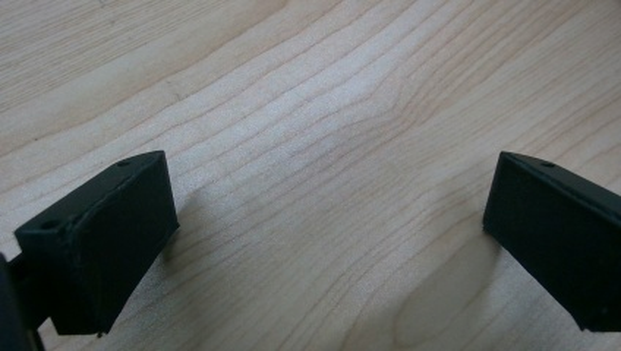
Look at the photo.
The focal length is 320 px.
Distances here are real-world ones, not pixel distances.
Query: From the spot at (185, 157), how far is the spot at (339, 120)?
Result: 0.054 m
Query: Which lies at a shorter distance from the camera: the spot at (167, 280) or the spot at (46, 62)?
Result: the spot at (167, 280)
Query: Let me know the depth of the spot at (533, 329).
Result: 0.089 m
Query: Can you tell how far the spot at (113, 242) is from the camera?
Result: 0.063 m
